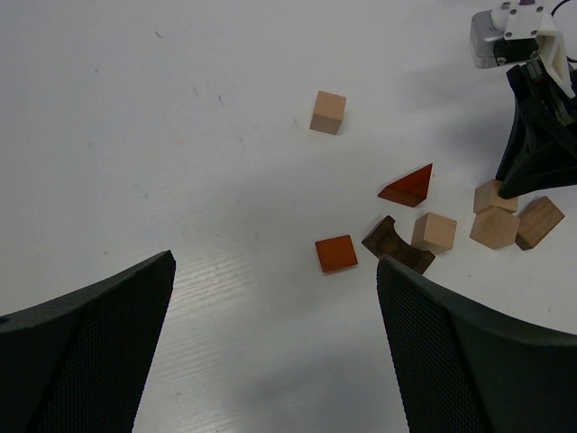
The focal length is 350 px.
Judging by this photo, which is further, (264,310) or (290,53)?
(290,53)

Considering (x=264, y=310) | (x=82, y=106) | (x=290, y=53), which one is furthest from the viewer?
(x=290, y=53)

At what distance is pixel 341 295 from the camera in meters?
0.34

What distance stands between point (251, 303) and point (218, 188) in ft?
0.39

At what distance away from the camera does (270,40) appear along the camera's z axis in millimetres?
416

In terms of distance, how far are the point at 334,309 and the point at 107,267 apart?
216 millimetres

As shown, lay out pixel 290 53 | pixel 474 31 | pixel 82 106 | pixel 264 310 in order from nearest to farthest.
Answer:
pixel 474 31
pixel 264 310
pixel 82 106
pixel 290 53

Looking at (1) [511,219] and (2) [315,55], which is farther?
(2) [315,55]

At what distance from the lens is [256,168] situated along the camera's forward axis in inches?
14.52

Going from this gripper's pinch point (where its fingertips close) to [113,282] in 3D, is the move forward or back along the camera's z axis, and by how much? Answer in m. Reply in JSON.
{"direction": "back", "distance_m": 0.042}

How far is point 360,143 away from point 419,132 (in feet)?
0.24

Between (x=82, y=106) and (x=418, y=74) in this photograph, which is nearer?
(x=82, y=106)

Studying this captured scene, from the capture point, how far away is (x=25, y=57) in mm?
377

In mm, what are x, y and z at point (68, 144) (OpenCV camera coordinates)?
(-222, -75, 355)

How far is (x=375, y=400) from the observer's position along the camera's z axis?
31.7 cm

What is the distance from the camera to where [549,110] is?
25.7 cm

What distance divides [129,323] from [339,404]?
261 mm

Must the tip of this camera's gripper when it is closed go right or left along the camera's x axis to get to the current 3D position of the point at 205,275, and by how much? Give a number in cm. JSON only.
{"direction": "left", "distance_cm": 7.1}

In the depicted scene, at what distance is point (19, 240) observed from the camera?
1.063 ft

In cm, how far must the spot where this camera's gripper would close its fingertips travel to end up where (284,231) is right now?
20.4

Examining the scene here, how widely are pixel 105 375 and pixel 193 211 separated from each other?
262mm

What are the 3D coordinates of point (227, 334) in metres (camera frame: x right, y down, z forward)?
(-0.054, 0.105, 0.320)

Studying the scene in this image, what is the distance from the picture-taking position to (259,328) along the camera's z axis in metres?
0.32

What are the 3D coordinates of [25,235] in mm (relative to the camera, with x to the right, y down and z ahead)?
(-244, 16, 326)

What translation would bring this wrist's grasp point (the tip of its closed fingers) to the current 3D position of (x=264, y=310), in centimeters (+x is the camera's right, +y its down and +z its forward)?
(-1.5, 6.8, 18.0)

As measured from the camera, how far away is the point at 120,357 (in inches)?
4.11

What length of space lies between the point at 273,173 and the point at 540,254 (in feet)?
0.98
